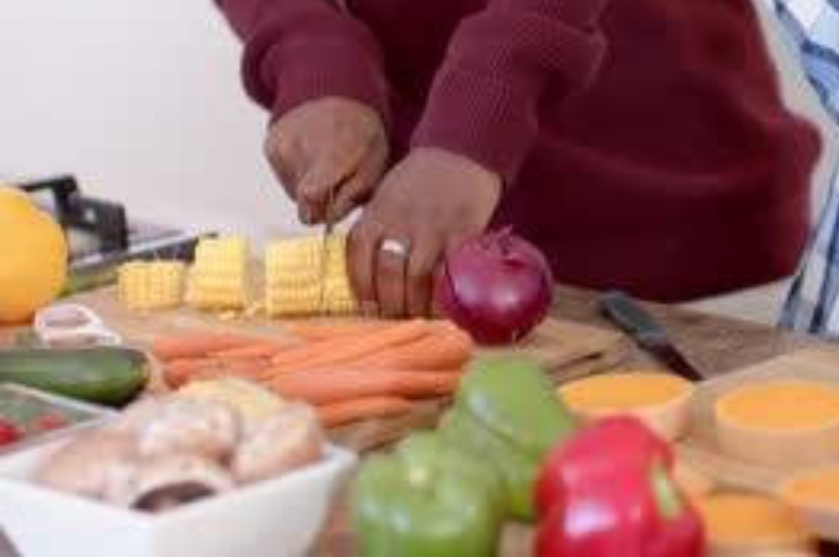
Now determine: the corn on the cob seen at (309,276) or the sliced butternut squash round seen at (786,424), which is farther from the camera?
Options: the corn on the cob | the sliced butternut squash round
the corn on the cob
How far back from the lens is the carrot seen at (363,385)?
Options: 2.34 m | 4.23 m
2.34 m
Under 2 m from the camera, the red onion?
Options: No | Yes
No
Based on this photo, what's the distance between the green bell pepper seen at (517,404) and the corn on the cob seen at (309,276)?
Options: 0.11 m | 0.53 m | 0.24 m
0.53 m
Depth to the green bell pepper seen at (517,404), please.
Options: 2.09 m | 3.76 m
2.09 m
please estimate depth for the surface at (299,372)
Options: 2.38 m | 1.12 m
2.38 m
